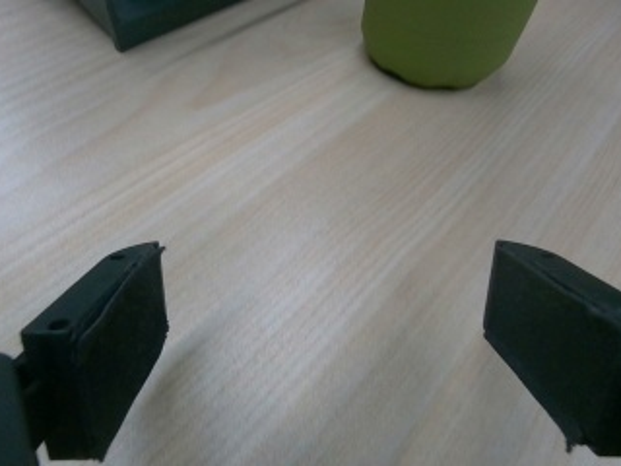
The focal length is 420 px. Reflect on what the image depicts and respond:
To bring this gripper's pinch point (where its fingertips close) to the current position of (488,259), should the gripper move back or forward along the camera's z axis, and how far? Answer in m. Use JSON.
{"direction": "forward", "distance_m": 0.028}

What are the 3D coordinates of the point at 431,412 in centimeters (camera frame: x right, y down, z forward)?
(3.1, 4.6, 10.9)

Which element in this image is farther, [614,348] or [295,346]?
[295,346]

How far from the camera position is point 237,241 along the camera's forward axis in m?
0.135

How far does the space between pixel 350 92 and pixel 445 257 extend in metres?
0.090

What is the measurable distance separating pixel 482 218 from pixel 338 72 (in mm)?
96

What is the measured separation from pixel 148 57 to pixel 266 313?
14.2cm

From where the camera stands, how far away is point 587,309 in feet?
0.229

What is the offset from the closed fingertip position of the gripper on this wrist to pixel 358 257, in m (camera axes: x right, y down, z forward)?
(0.010, 0.001, 0.023)

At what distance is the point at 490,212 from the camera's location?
0.154m

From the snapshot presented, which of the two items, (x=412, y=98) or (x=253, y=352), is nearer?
(x=253, y=352)

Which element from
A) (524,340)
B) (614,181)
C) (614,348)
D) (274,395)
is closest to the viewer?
(614,348)

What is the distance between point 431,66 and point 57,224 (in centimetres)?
16.0

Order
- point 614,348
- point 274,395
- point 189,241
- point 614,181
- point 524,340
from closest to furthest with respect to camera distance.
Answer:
1. point 614,348
2. point 524,340
3. point 274,395
4. point 189,241
5. point 614,181

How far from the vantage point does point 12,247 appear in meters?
0.125

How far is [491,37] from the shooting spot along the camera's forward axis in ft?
0.568

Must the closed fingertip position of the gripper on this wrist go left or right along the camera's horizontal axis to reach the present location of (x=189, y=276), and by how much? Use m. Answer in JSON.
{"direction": "left", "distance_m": 0.042}

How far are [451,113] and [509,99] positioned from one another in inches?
1.33

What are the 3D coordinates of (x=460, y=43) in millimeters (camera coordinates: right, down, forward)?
(61, -77, 174)

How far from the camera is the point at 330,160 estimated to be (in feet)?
0.532

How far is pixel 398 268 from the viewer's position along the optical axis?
135mm

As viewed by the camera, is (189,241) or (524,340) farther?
(189,241)

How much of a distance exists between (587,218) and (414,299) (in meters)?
0.079

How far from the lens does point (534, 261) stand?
0.085m

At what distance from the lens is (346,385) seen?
111 millimetres

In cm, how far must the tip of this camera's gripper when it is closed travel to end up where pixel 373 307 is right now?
2.4

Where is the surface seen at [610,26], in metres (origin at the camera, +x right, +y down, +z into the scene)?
(0.178, -0.123, 0.257)
